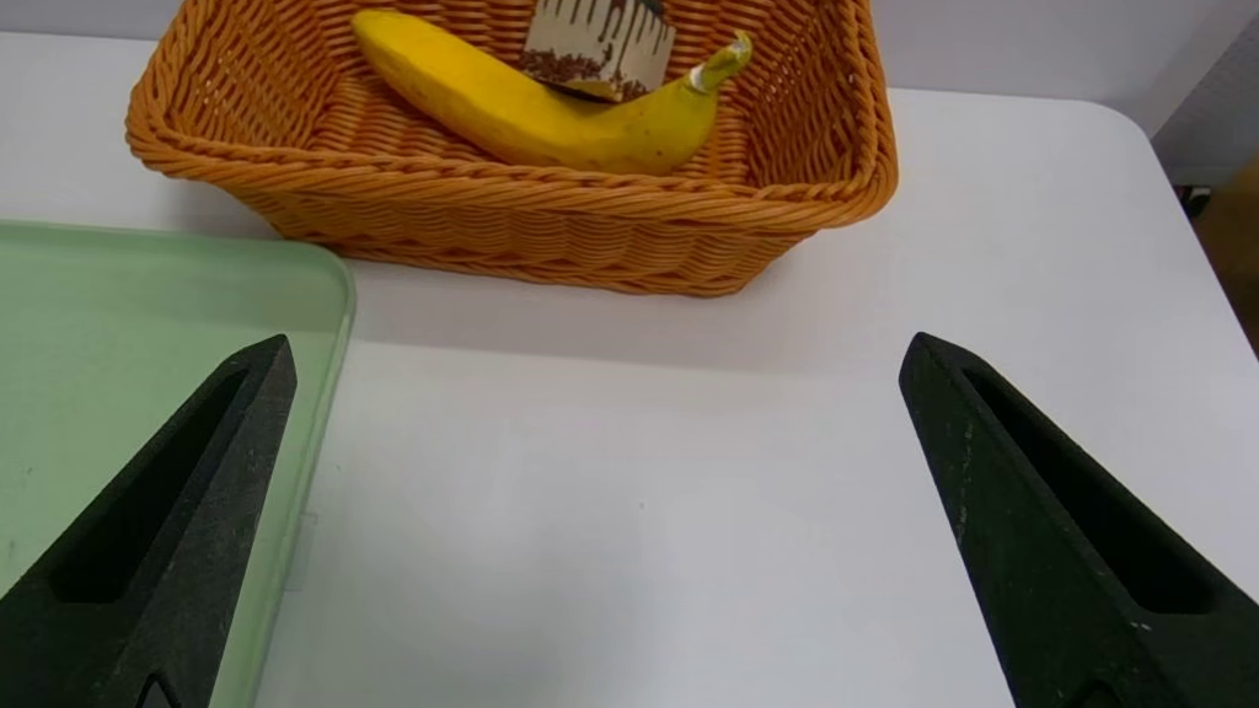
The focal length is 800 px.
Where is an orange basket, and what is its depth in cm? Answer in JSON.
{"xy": [266, 117], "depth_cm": 38.2}
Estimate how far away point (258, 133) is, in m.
0.375
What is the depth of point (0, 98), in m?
0.446
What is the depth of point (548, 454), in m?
0.324
